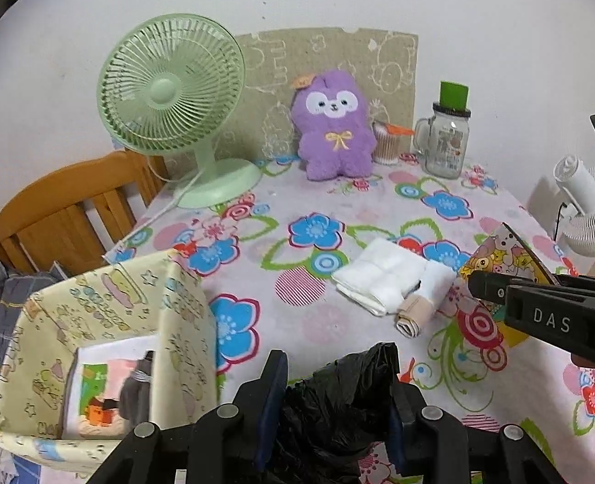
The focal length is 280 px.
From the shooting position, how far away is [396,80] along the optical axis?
1.617ft

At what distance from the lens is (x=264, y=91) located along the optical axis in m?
0.515

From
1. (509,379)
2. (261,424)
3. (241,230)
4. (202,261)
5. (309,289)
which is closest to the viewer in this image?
(261,424)

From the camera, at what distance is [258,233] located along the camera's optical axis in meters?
0.380

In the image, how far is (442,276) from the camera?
25.6cm

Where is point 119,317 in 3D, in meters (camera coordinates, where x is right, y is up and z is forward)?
(-0.170, -0.063, 0.222)

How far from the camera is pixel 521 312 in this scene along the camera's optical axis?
3.56 inches

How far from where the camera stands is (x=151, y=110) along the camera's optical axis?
0.310 meters

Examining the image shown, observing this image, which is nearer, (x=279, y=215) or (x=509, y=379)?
(x=509, y=379)

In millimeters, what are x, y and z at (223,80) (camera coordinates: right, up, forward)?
(-102, 218, 324)

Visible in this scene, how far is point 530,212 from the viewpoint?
67.0 centimetres

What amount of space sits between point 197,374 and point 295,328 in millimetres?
107

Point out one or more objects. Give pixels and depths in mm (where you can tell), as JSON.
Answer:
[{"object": "pack", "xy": [507, 254], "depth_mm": 146}, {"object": "beige roll", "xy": [413, 321], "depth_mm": 219}, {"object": "folded white cloth", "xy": [383, 277], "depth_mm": 257}, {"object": "glass jar", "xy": [445, 142]}, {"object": "cotton-swab tub", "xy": [386, 146], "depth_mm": 508}, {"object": "green fan", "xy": [172, 98], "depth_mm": 308}]

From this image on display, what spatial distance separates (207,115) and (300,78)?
23.1 centimetres

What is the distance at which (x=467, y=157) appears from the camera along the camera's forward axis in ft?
1.874

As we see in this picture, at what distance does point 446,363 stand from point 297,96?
1.590 feet

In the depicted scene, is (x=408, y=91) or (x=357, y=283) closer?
(x=357, y=283)

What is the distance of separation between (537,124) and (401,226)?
59.7 cm
